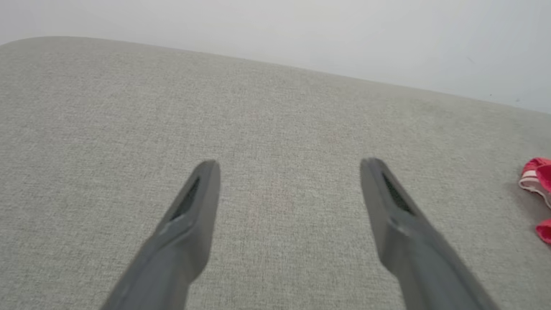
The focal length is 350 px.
The distance separating the surface at 302,295 and the surface at 420,20 is roughly 604 mm.
The distance separating the surface at 125,128 and the surface at 330,200 is roughly 194 mm.
The distance separating the surface at 25,200 and the surface at 292,21 is roughly 525 mm.
